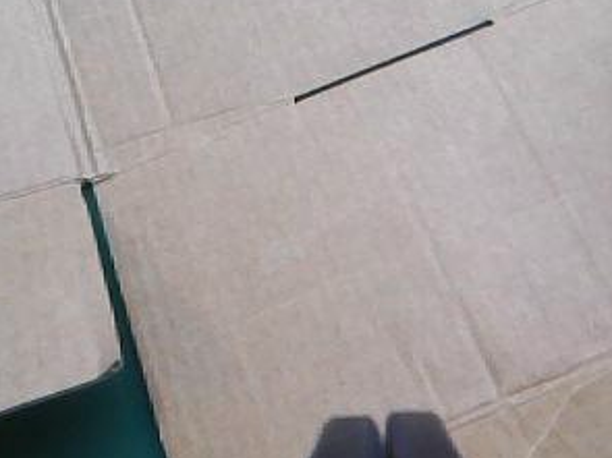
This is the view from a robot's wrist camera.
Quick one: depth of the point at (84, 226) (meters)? 0.261
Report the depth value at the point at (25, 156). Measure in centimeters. 27.8
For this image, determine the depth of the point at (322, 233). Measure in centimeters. 25.4
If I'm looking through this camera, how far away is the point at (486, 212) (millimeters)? 252
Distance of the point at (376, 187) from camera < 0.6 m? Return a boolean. True
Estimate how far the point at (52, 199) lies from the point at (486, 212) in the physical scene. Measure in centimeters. 11.1
